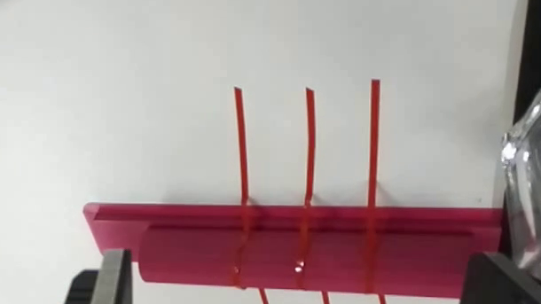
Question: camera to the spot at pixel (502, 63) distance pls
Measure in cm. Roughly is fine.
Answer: 23cm

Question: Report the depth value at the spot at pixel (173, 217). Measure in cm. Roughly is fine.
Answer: 29cm

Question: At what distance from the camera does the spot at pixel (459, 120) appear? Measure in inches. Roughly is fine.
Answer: 10in

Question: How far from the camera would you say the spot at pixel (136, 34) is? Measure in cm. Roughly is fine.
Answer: 24cm

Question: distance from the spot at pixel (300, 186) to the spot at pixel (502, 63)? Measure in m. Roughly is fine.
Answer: 0.09m

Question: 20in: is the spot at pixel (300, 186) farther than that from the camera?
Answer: no

